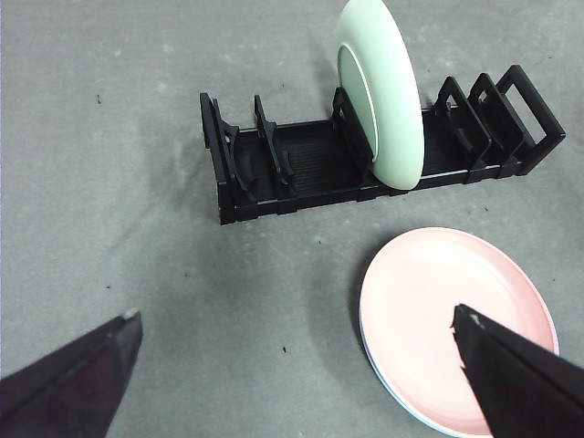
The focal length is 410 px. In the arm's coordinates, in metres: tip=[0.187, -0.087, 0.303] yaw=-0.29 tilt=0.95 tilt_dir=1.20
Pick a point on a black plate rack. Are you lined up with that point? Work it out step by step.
Black plate rack: at (297, 173)
Where the gripper would land if lowered straight down: (262, 434)
Gap right in the image: about 0.027 m
Gap up in the image: about 0.273 m
Image right, in the arm's axes = (cos(yaw), sin(yaw)) = (cos(-0.29), sin(-0.29)) = (0.958, -0.286)
Image up, in the arm's axes = (-sin(yaw), cos(yaw)) = (0.286, 0.958)
Move = gap right * image right + gap up * image up = 0.027 * (0.958, -0.286) + 0.273 * (0.286, 0.958) = (0.104, 0.254) m
Goal = tip + move = (0.187, -0.087) + (0.104, 0.254) = (0.291, 0.167) m
Length of the move = sqrt(0.104^2 + 0.254^2) = 0.274 m
Lined up (within 0.02 m)? 0.274 >= 0.02, so no
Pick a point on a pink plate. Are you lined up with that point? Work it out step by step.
Pink plate: at (431, 269)
Where the gripper would land if lowered straight down: (262, 434)
Gap right in the image: about 0.173 m
Gap up in the image: about 0.158 m
Image right, in the arm's axes = (cos(yaw), sin(yaw)) = (cos(-0.29), sin(-0.29)) = (0.958, -0.286)
Image up, in the arm's axes = (-sin(yaw), cos(yaw)) = (0.286, 0.958)
Move = gap right * image right + gap up * image up = 0.173 * (0.958, -0.286) + 0.158 * (0.286, 0.958) = (0.211, 0.102) m
Goal = tip + move = (0.187, -0.087) + (0.211, 0.102) = (0.398, 0.015) m
Length of the move = sqrt(0.211^2 + 0.102^2) = 0.234 m
Lined up (within 0.02 m)? 0.234 >= 0.02, so no
